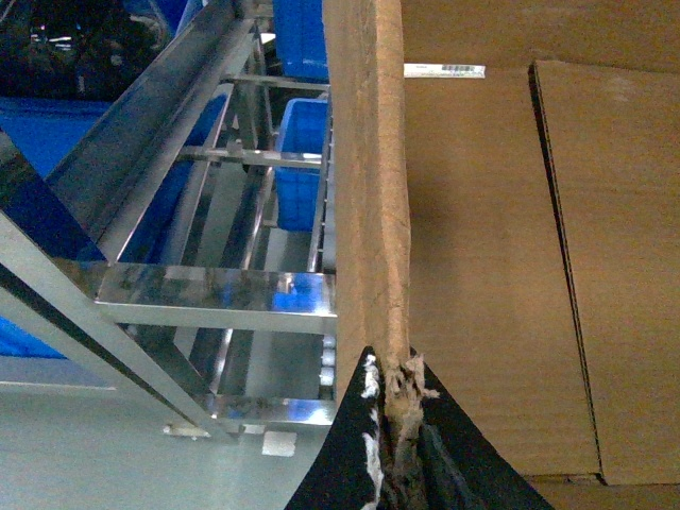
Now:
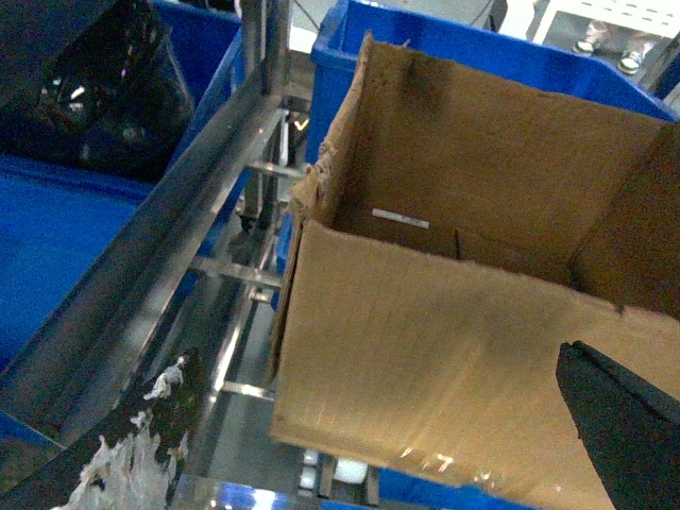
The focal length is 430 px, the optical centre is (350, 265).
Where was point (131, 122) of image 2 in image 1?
[114, 50]
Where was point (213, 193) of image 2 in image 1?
[196, 94]
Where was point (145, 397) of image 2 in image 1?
on the gripper
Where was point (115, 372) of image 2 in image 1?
[129, 211]
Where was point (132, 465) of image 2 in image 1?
on the gripper
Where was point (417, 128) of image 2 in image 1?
out of view
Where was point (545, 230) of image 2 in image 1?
hidden
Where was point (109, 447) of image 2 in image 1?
on the gripper
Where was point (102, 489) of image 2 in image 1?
on the gripper
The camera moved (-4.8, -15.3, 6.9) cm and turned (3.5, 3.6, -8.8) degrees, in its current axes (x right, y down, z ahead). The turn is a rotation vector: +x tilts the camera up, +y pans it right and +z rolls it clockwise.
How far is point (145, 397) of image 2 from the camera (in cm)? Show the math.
Match in image 1: it moves with the camera, so can't triangulate
Depth by eye ≈ 7.9 cm
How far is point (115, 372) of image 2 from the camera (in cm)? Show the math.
Match in image 1: (129, 211)
Lens distortion: small
With the camera's turn undone = (129, 211) rotated by (-3.5, -3.6, 8.8) degrees = (105, 200)
Parallax in y = 200 − 372 = -172 px
Pixels from centre = 200 − 265 = -65 px
Depth = (focal length × move down − pixels from centre × move ahead) ÷ parallax = (430 × (-15.3) − (-65) × 6.9) ÷ (-172) = (-6579 − (-448.5)) ÷ (-172) = -6130.5 ÷ (-172) = 35.6 cm
